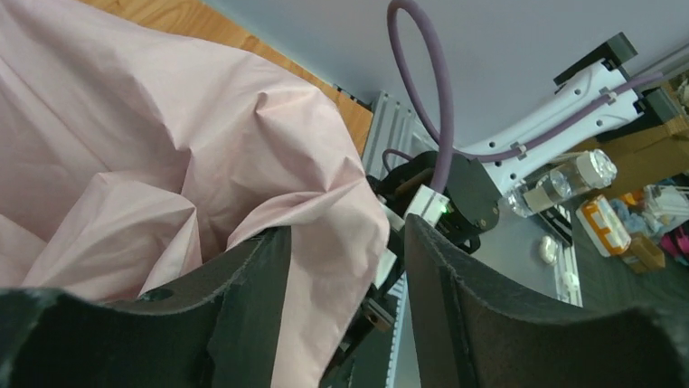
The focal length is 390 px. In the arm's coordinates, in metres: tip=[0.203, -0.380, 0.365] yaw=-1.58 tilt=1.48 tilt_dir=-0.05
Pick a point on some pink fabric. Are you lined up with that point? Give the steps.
Pink fabric: pixel (150, 146)
Spot straight below the gripper: (183, 348)
Gap right in the image ≈ -0.074 m
Gap up in the image ≈ 0.030 m
Image right, in the arm's axes = (cos(yaw), sin(yaw)) = (cos(-1.58), sin(-1.58)) = (-0.009, -1.000)
Image up, in the arm's axes = (-sin(yaw), cos(yaw)) = (1.000, -0.009)
Move = gap right × image right + gap up × image up = -0.074 × (-0.009, -1.000) + 0.030 × (1.000, -0.009) = (0.031, 0.074) m
Target = tip + move = (0.203, -0.380) + (0.031, 0.074) = (0.234, -0.306) m
Distance to move = √(0.031² + 0.074²) = 0.080 m
Lined up (within 0.02 m)? 0.080 ≥ 0.02, so no
